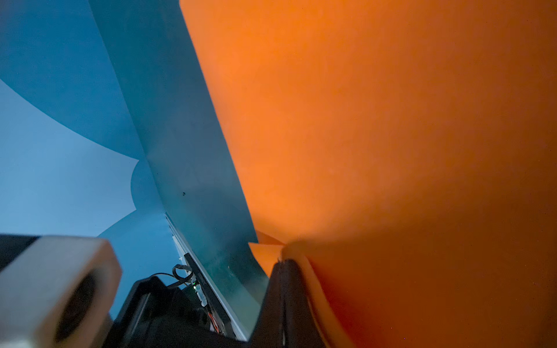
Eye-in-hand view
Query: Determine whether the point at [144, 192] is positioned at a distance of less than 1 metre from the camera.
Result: yep
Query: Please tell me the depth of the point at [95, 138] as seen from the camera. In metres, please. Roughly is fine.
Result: 0.46
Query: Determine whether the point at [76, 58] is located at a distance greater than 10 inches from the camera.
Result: yep
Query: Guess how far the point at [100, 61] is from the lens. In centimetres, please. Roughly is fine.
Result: 44
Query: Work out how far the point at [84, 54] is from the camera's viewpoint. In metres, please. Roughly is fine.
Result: 0.43
